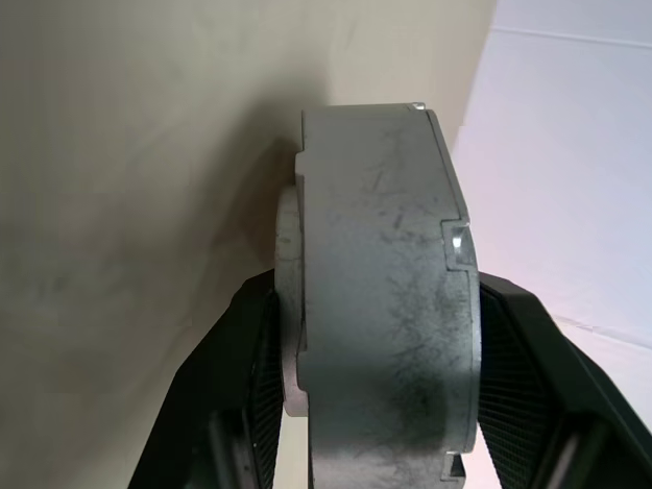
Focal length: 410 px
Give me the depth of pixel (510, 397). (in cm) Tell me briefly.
The distance between the lens and pixel (510, 397) is 6.9 cm.

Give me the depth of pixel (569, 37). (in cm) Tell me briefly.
The distance between the lens and pixel (569, 37) is 54.1 cm.

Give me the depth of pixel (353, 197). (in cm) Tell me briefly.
The distance between the lens and pixel (353, 197) is 7.9 cm.

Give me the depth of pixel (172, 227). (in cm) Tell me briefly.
The distance between the lens and pixel (172, 227) is 8.4 cm.

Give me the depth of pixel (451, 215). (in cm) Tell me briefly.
The distance between the lens and pixel (451, 215) is 7.6 cm.

